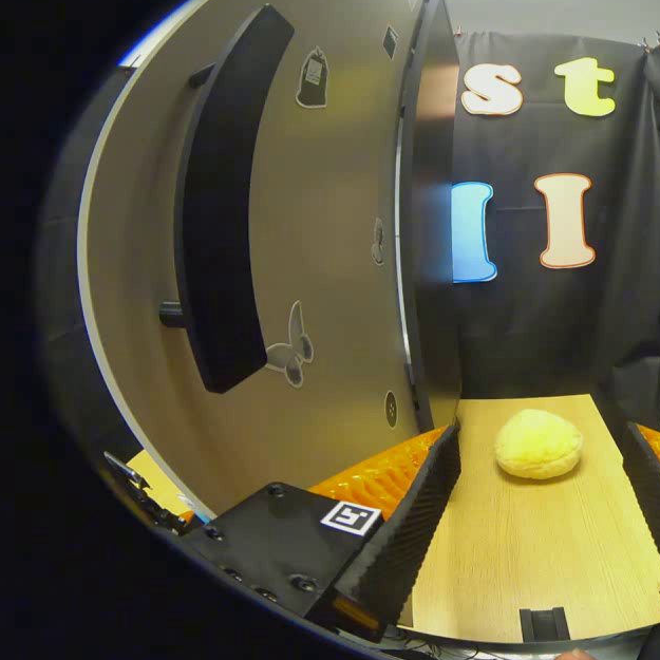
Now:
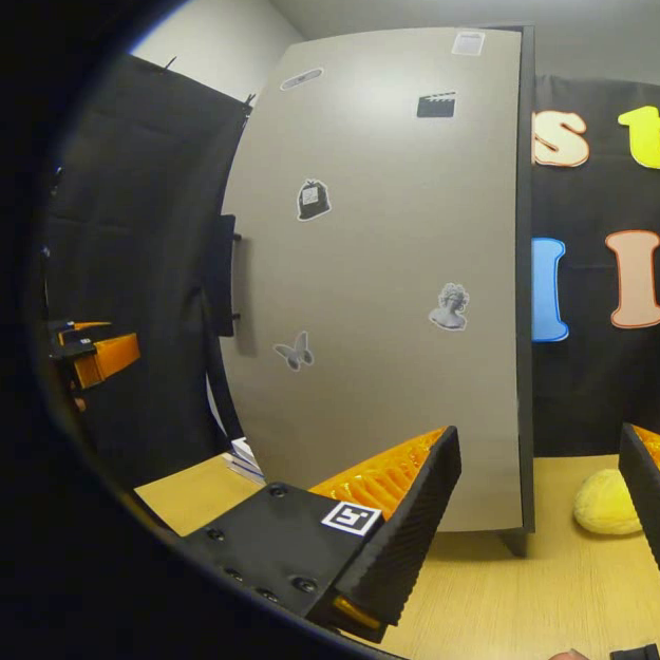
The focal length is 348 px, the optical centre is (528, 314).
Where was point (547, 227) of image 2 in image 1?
[475, 172]
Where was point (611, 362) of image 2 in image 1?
[540, 302]
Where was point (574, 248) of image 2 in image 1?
[503, 191]
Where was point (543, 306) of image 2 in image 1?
[467, 247]
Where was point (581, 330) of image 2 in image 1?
[508, 269]
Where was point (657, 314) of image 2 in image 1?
[587, 254]
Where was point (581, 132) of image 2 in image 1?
[515, 83]
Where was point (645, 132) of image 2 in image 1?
[582, 82]
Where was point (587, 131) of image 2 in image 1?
[522, 81]
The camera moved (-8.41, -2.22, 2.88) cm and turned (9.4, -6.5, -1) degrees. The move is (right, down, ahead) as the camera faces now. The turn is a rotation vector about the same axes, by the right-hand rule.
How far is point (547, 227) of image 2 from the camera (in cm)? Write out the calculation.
In image 1: (475, 172)
Lens distortion: too large to triangulate
Estimated depth: about 87.8 cm
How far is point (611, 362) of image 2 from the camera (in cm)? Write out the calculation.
In image 1: (540, 302)
Lens distortion: too large to triangulate
Estimated depth: about 93.2 cm
